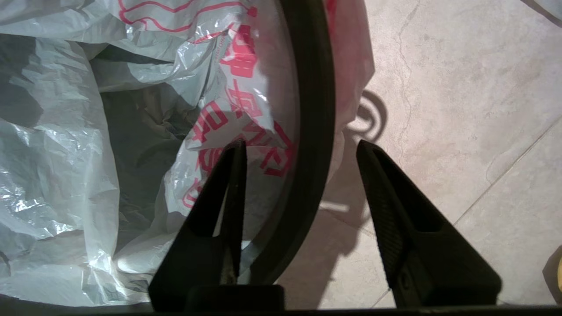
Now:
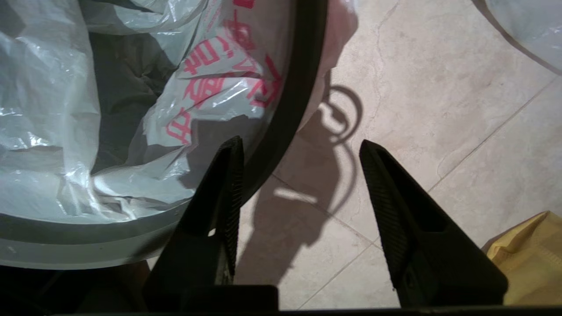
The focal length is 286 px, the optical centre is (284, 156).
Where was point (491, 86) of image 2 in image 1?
[541, 77]
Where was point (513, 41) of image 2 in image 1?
[559, 21]
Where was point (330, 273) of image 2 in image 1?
[378, 292]
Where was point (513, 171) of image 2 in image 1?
out of view
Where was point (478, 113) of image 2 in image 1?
[527, 108]
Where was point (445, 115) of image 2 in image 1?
[488, 116]
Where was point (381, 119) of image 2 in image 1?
[414, 128]
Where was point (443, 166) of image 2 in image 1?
[492, 170]
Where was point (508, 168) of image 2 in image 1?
out of view
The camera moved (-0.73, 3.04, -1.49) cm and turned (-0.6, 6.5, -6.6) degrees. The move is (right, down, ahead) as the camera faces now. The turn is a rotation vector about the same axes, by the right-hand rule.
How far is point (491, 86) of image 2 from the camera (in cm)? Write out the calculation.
In image 1: (541, 77)
Lens distortion: small
With the camera's turn undone = (541, 77) rotated by (0.6, -6.5, 6.6) degrees = (495, 107)
Shift in y = 107 - 86 = 21 px
Pixels from centre = 107 - 156 = -49 px
Depth = (focal length * move down - pixels from centre * move ahead) / shift = (286 * 3.04 - (-49) * (-1.49)) / 21 = (869.44 - 73.01) / 21 = 796.43 / 21 = 37.9 cm
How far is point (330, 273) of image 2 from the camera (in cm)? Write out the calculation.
In image 1: (378, 292)
Lens distortion: small
With the camera's turn undone = (378, 292) rotated by (0.6, -6.5, 6.6) degrees = (328, 293)
Shift in y = 293 - 273 = 20 px
Pixels from centre = 293 - 156 = 137 px
Depth = (focal length * move down - pixels from centre * move ahead) / shift = (286 * 3.04 - 137 * (-1.49)) / 20 = (869.44 - (-204.13)) / 20 = 1073.57 / 20 = 53.7 cm
